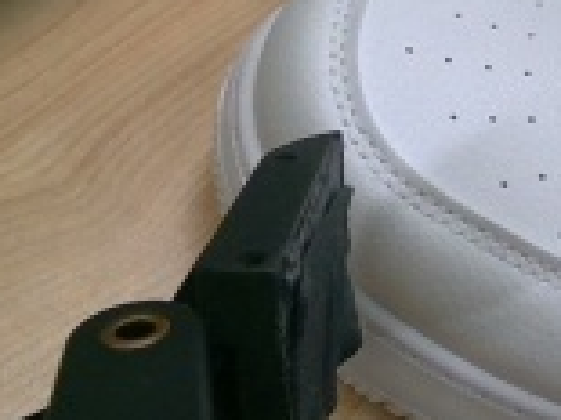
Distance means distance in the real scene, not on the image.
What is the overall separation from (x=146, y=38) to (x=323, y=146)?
0.11 meters

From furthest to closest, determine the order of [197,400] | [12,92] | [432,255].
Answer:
[12,92] > [432,255] > [197,400]

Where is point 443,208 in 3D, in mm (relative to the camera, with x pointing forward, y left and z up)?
(131, -28, 0)

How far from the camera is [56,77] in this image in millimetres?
193

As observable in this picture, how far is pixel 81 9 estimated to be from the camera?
0.667ft

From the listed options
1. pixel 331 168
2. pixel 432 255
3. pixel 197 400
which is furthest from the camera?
pixel 432 255

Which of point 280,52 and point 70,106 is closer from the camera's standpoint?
point 280,52

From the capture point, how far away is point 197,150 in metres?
0.19

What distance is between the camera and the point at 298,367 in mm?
79

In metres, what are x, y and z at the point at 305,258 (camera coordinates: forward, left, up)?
(0.083, -0.003, -0.005)

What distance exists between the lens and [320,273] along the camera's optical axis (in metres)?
0.09

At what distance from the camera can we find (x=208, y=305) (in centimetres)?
7.6

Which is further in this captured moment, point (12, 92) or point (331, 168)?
point (12, 92)

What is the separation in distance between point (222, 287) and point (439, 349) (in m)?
0.07

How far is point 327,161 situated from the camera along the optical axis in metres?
0.10

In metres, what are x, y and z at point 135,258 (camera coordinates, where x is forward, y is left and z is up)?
(0.175, 0.029, -0.010)

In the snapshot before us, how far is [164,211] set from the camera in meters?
0.18

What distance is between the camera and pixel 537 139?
133mm

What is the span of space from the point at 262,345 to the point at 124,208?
0.11 metres

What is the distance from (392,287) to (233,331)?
63 millimetres

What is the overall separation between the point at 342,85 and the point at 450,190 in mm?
27

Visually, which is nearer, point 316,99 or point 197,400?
point 197,400

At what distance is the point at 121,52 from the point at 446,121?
95mm
